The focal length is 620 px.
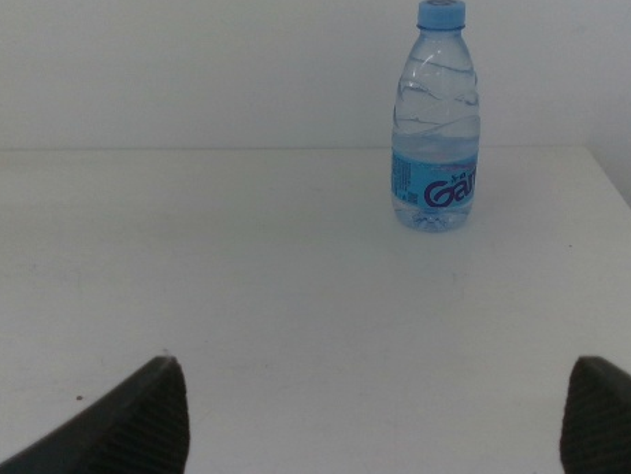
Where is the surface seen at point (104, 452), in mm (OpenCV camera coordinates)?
(-29, 29, 85)

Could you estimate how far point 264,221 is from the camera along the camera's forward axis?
504mm

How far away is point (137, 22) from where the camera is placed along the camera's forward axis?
1.879ft

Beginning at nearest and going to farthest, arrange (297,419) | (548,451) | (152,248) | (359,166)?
(548,451) < (297,419) < (152,248) < (359,166)

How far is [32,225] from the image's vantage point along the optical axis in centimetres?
51.1

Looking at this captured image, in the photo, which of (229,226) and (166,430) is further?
(229,226)

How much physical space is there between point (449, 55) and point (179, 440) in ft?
1.205

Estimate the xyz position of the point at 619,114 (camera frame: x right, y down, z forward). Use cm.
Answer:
(29.4, -11.8, 59.3)

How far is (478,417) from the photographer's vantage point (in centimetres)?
31.7

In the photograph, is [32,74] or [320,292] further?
[32,74]

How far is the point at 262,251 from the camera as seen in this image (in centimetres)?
46.4

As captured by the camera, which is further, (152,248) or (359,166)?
(359,166)

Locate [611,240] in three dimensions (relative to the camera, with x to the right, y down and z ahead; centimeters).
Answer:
(22.3, 0.3, 46.1)

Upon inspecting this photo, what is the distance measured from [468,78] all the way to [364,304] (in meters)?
0.177

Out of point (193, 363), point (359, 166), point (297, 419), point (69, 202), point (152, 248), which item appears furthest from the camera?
point (359, 166)

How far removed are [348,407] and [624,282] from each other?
0.219 meters

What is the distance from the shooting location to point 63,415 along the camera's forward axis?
0.329 meters

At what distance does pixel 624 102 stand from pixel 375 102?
23.7cm

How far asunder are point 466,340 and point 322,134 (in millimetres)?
313

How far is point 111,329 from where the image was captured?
0.390m

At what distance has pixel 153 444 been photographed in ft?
0.335

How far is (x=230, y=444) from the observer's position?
1.010 feet

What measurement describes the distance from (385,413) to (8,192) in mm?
414
